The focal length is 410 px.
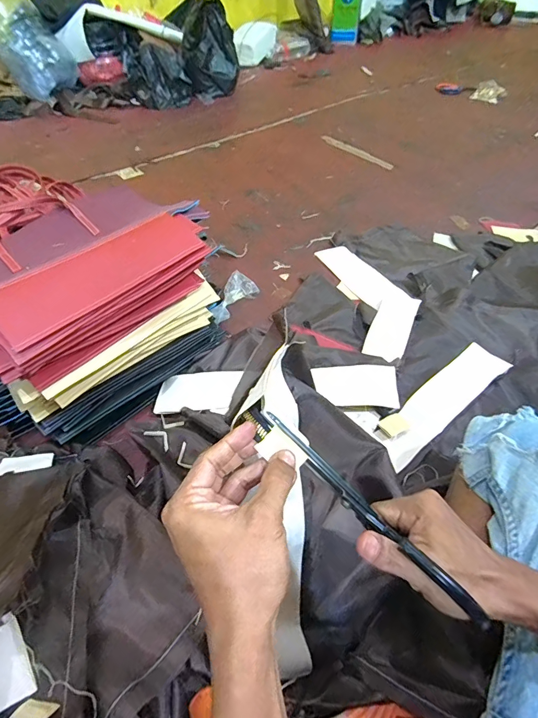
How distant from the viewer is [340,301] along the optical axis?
0.901m

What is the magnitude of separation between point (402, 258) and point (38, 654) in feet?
3.317

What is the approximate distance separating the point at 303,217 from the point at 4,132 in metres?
1.366

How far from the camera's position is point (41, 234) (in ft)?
2.426

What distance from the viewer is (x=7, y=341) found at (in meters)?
0.504

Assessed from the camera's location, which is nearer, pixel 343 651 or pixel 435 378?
pixel 343 651

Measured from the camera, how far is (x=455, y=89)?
7.251 ft

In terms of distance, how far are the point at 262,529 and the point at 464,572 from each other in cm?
16.1

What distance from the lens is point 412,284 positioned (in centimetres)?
92.2

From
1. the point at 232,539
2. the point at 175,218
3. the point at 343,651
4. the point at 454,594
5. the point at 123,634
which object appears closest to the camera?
the point at 232,539

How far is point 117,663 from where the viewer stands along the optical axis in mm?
405

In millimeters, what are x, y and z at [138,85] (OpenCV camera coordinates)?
(-608, -1268, 1883)

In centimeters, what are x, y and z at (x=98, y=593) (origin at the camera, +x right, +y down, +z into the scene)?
(-18.9, 26.1, 45.0)

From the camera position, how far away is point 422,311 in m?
0.807

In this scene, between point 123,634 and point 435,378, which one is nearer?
point 123,634

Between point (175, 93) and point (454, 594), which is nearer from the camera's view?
point (454, 594)

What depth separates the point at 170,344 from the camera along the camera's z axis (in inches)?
27.36

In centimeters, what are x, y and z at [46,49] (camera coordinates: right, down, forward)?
(-100.9, -139.9, 183.5)

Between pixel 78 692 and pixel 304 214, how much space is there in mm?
1121

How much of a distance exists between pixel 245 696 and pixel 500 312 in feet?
2.694

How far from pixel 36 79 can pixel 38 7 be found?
28.4 centimetres

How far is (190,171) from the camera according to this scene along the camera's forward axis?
1389mm

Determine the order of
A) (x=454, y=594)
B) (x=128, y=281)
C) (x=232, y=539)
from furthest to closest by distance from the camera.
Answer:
(x=128, y=281) > (x=454, y=594) > (x=232, y=539)
